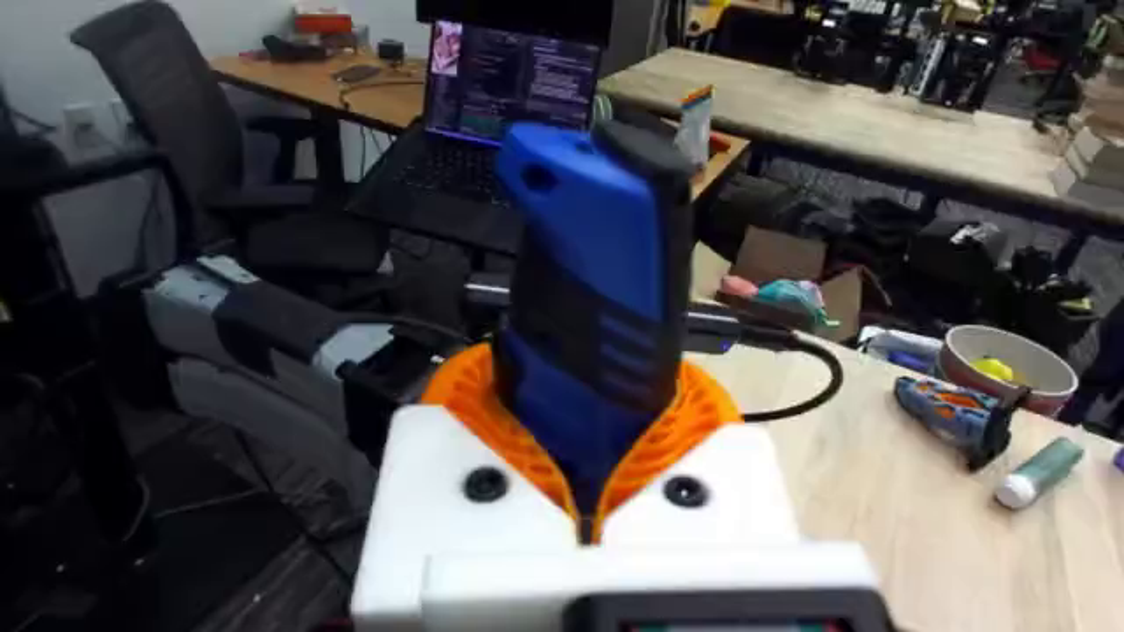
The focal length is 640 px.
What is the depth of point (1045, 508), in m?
0.633
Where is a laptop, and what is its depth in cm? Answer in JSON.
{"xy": [510, 78], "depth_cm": 108.0}
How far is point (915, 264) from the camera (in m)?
2.406
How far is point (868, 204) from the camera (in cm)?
251.3
